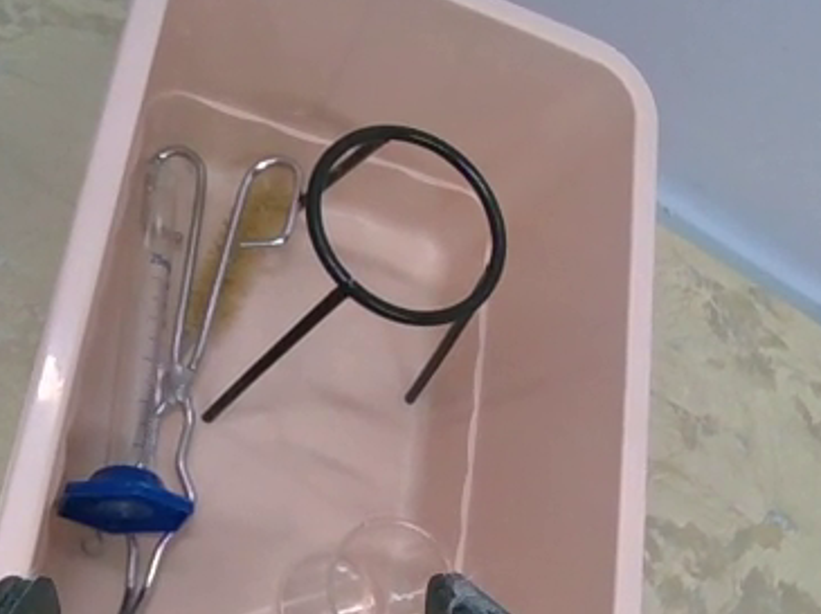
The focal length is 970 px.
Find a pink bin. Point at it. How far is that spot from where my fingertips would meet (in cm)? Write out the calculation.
Where the fingertips would meet: pixel (238, 598), depth ≈ 14.8 cm
Pink bin: pixel (298, 41), depth ≈ 40.8 cm
Ahead = object depth - fingertip depth = 40.8 - 14.8 = 26.0 cm
Right of the fingertips ≈ 1.2 cm
Down from the fingertips ≈ -19.1 cm
Total distance = √(ahead² + right² + down²) = √(26.0² + 1.2² + (-19.1)²) = 32.3 cm
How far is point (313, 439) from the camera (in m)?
0.465
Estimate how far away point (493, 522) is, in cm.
42.4
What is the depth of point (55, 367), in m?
0.286
